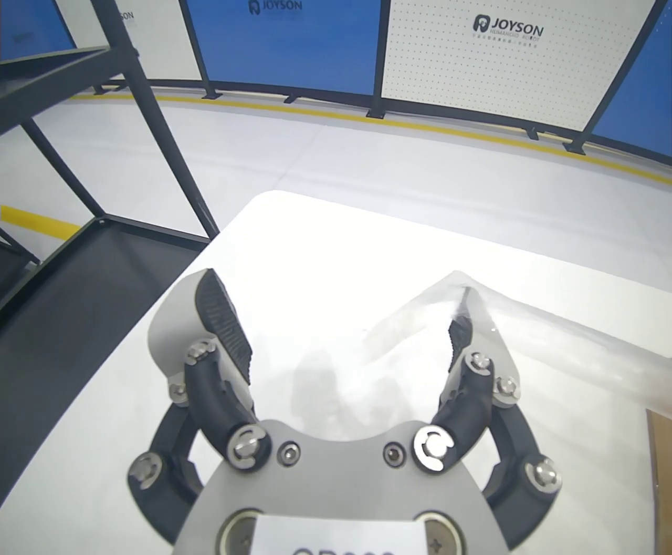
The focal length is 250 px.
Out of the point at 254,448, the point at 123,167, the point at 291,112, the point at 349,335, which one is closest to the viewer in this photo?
the point at 254,448

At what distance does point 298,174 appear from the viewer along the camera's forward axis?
1422 millimetres

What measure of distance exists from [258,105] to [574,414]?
250.8cm

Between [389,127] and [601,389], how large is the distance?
2.00 meters

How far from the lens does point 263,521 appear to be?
47 mm

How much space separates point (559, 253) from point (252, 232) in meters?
1.38

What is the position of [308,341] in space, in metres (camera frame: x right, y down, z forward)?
(-0.027, 0.053, 0.209)

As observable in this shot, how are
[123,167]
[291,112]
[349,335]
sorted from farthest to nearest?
[291,112] > [123,167] > [349,335]

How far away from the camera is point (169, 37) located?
1758 mm

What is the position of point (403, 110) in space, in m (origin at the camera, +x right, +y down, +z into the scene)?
(0.462, -1.265, 1.857)

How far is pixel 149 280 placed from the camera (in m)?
0.50

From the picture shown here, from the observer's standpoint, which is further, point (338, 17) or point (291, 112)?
point (291, 112)

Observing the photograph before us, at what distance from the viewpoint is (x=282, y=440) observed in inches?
2.38

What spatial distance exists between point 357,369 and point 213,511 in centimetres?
15.3

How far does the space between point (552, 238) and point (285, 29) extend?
2080 millimetres

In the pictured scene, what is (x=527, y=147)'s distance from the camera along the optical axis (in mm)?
1684

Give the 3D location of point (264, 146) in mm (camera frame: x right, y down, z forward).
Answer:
(-504, -850, 1600)

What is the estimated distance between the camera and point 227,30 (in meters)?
1.66

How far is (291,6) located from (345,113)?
720 mm

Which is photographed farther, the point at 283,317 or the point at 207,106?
the point at 207,106

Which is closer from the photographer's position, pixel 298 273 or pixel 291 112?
pixel 298 273

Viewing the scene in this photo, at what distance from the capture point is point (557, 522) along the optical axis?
13.5 cm

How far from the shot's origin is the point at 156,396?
18.2 centimetres
